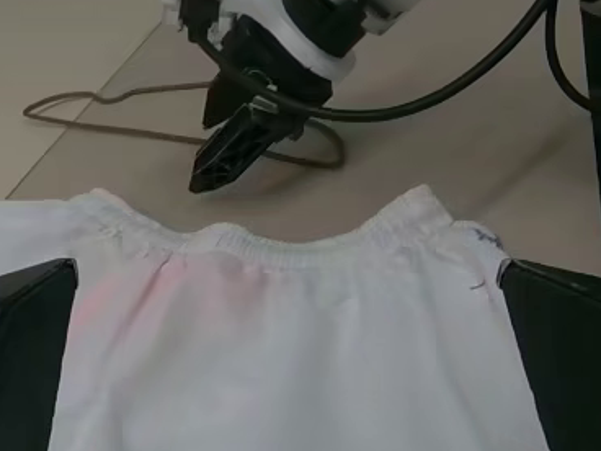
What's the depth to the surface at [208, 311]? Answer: 0.326 meters.
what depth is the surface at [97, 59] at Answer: 0.596 meters.
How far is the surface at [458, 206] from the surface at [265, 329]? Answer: 0.142 meters.
